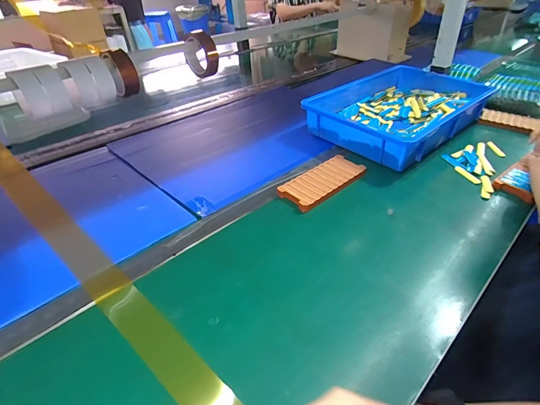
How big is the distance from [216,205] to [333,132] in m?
0.319

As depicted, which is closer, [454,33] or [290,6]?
[454,33]

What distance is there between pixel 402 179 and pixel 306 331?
1.236 feet

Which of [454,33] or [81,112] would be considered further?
[81,112]

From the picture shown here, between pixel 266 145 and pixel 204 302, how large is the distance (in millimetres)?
437

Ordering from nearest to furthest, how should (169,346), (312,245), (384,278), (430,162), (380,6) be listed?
1. (169,346)
2. (384,278)
3. (312,245)
4. (430,162)
5. (380,6)

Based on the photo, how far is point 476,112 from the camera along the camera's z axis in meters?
0.813

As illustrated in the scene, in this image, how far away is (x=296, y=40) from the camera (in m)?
2.514

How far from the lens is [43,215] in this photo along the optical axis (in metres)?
0.349

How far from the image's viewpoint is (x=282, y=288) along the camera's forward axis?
1.449 feet

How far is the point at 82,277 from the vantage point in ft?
0.977

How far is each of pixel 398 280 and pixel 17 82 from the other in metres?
0.677

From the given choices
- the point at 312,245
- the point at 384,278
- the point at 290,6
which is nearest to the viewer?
the point at 384,278

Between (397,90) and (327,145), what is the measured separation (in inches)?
15.29

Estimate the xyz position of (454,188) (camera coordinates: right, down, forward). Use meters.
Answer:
(0.353, -0.027, 0.595)

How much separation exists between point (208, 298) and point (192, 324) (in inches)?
1.53

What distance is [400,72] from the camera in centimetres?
97.6

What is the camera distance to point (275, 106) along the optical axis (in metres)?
0.947

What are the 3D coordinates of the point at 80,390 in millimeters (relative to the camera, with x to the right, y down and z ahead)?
(-190, 190, 348)

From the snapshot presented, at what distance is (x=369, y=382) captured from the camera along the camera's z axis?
330mm

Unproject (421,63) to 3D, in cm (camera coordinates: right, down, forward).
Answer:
(65.5, -59.8, 135.7)

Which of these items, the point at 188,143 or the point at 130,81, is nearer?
the point at 130,81

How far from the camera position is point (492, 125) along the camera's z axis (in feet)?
2.597
